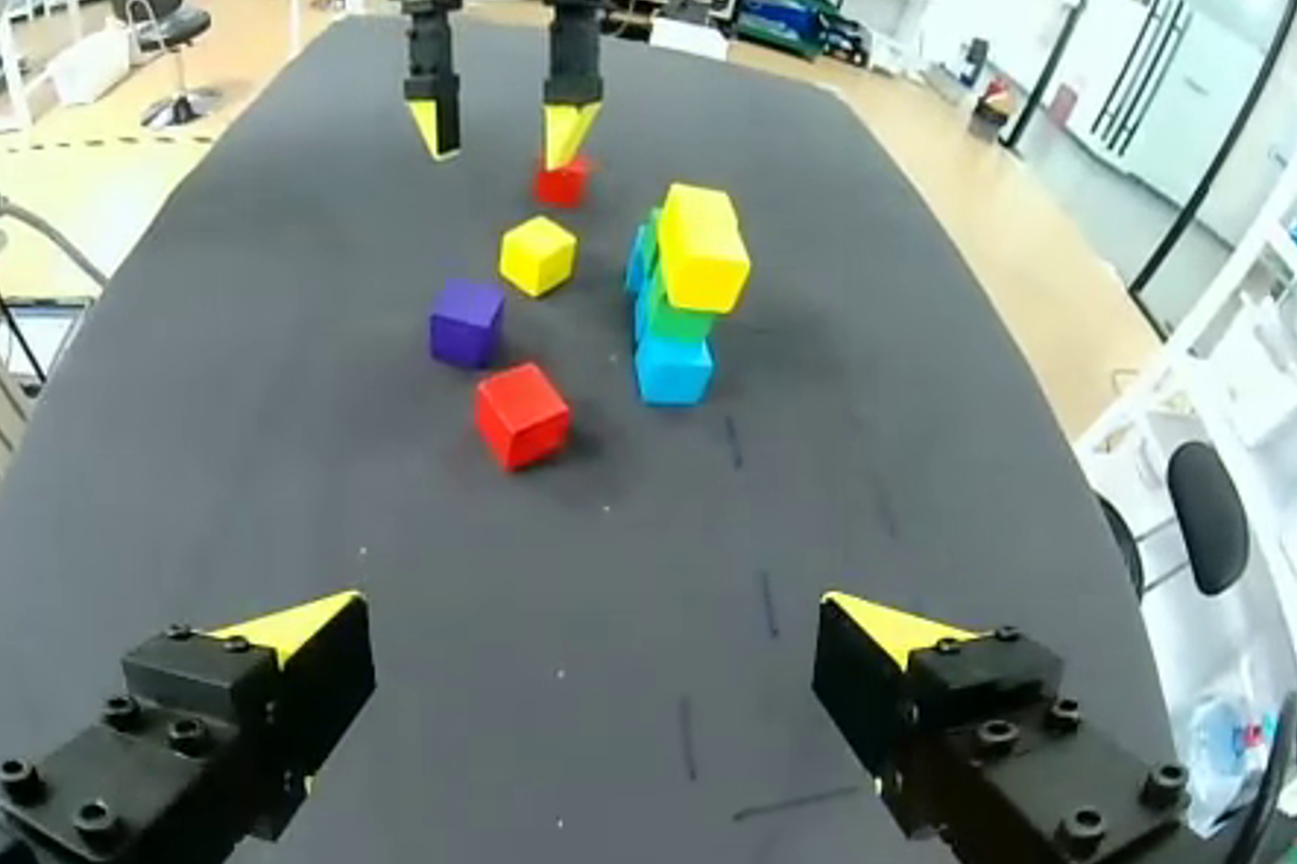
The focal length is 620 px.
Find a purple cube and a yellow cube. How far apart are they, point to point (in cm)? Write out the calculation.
Purple cube: pixel (464, 326), depth ≈ 28.9 cm
Yellow cube: pixel (534, 253), depth ≈ 33.5 cm
Difference in the image plane ≈ 5.3 cm
Depth difference = 33.5 − 28.9 = 4.6 cm
Straight-line distance = √(difference in the image plane² + depth difference²) = √(5.3² + 4.6²) = 7.0 cm
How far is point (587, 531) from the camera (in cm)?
26.3
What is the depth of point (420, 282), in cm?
34.2
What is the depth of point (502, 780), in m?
0.187
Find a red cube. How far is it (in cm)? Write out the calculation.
Position in the image: (522, 414)
Opposite edges: (500, 372), (544, 458)
Apparent size = √((544 − 500)² + (458 − 372)²) = 97 px
True size ≈ 4.3 cm
Distance = focal length × true size / apparent size = 620 × 4.3 / 97 = 27.5 cm
